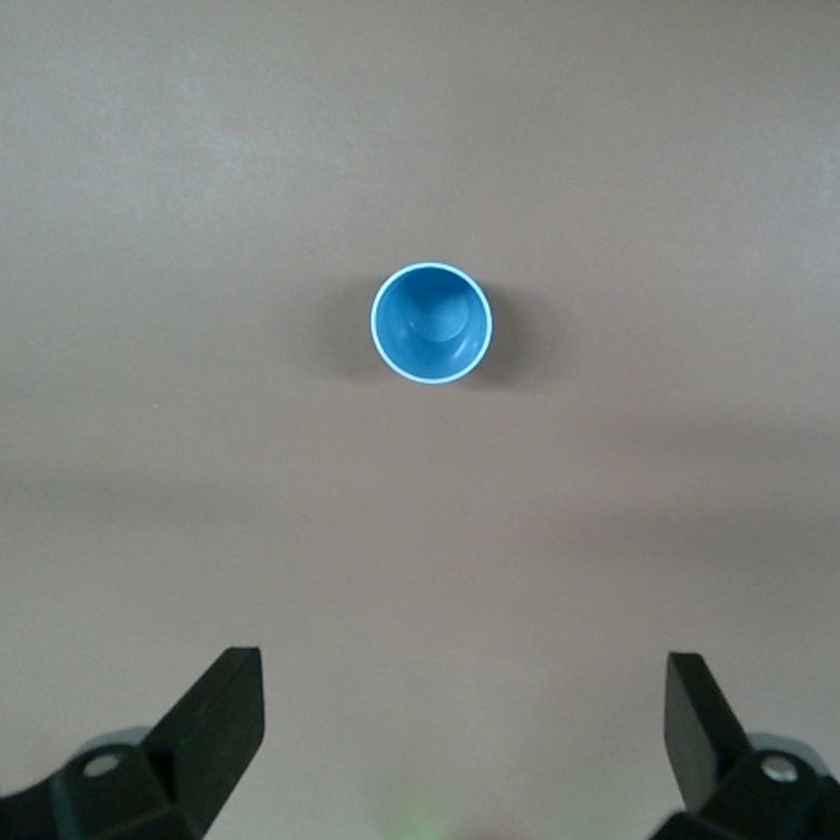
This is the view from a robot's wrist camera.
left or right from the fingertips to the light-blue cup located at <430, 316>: left
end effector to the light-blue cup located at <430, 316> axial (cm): 39.6
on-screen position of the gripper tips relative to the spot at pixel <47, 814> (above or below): above
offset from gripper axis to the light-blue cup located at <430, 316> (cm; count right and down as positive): (-5.3, -9.4)
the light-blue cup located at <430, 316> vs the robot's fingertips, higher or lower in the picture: higher
